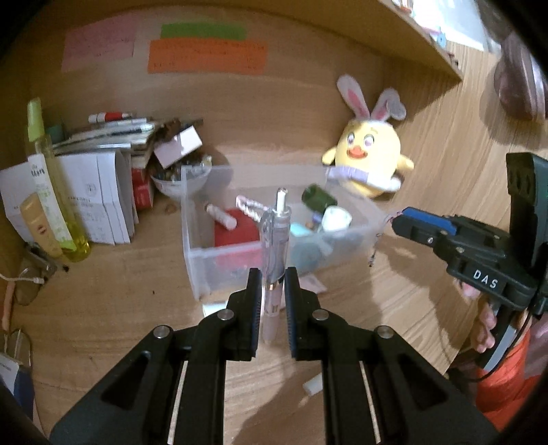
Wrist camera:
viewer distance to the desk near (x=113, y=308): 17cm.
range to the surface at (x=291, y=273): 12cm.
camera-nearest of the surface at (x=202, y=344) and the surface at (x=316, y=277): The surface at (x=202, y=344).
depth reading for the surface at (x=347, y=129): 42cm.
